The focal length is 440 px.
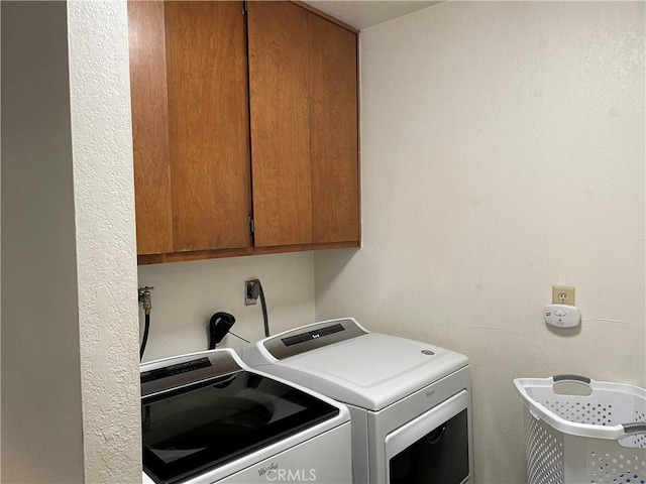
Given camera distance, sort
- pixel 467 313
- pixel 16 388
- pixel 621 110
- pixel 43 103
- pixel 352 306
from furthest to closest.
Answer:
pixel 352 306, pixel 467 313, pixel 621 110, pixel 16 388, pixel 43 103

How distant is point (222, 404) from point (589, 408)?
4.01 ft

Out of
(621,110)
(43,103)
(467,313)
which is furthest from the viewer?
(467,313)

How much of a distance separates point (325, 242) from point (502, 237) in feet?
2.34

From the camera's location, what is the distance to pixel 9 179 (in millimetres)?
803

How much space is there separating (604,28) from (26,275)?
5.85 feet

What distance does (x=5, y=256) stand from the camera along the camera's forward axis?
32.9 inches

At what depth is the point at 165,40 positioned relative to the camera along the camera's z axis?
132cm

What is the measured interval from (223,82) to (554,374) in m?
1.57

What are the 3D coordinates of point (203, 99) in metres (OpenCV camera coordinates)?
(-0.39, -0.46, 1.43)

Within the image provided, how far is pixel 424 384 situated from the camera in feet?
4.88

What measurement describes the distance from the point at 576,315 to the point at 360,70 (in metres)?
1.38

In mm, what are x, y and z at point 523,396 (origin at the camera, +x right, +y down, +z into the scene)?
(647, 501, 1431)

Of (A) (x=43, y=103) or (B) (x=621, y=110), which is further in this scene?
(B) (x=621, y=110)

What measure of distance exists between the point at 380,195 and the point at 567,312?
90cm

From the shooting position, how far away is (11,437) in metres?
0.87

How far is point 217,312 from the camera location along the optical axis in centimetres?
188

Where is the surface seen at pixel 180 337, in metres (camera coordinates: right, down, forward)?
(-0.56, 0.38, 1.75)

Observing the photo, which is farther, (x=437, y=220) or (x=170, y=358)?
(x=437, y=220)

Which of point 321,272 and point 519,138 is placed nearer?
point 519,138

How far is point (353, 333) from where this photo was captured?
6.68ft

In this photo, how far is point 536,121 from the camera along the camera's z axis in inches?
63.5

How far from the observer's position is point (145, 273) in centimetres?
163
